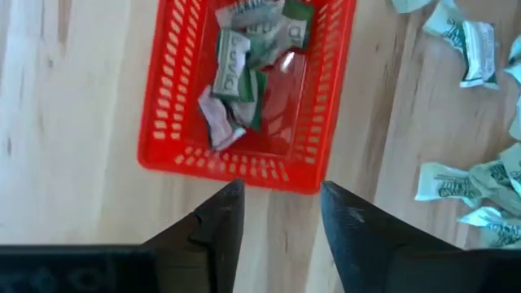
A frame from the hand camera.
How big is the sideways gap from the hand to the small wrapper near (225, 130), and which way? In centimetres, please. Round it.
left 4
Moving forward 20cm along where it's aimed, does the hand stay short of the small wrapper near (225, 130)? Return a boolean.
False
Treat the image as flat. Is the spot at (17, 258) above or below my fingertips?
Below
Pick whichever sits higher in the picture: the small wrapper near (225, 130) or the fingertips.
The small wrapper near (225, 130)
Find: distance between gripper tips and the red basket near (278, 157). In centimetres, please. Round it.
10
